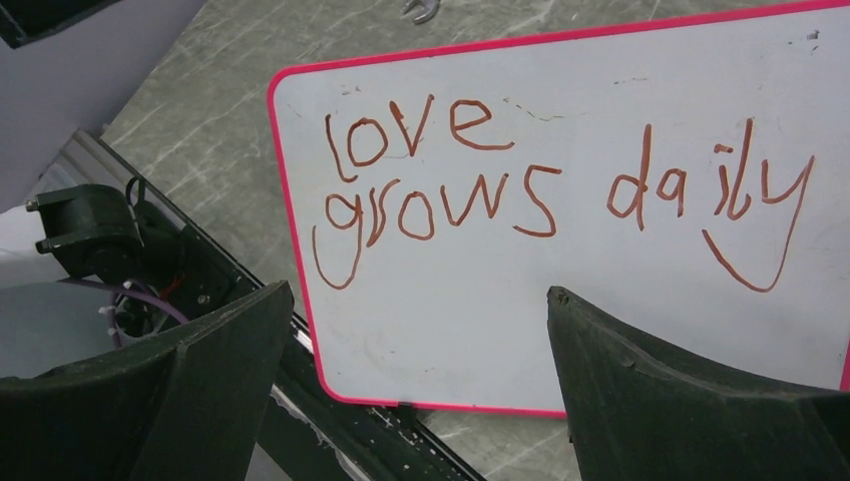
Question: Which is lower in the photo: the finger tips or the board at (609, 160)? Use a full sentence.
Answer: The finger tips are lower in the photo.

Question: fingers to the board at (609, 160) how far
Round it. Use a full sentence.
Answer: The straight-line distance between the gripper tips and the board is 21cm.

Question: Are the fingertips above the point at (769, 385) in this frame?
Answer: Yes.

